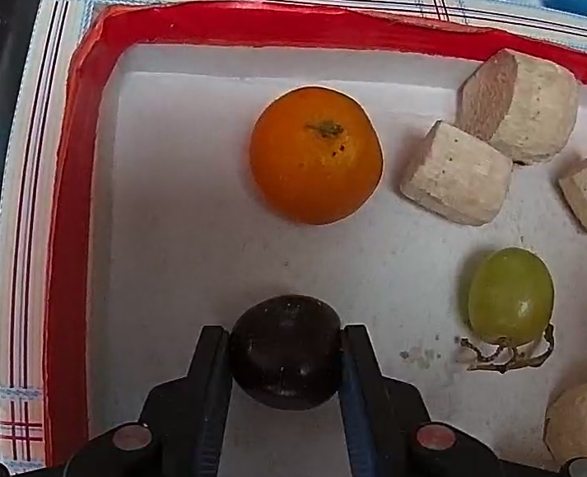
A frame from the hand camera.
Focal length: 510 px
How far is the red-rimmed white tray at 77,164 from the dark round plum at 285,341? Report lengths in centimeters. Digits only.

6.6

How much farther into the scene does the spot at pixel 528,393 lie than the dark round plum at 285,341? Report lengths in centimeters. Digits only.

3.2

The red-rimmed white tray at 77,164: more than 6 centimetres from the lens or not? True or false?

true

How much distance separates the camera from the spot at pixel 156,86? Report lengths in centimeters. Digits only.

14.8

